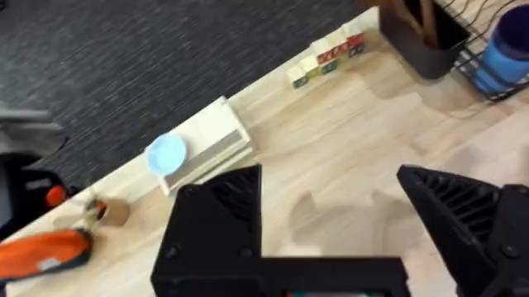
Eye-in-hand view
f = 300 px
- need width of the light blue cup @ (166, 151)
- ~80 mm
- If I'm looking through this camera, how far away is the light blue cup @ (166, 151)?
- ~550 mm
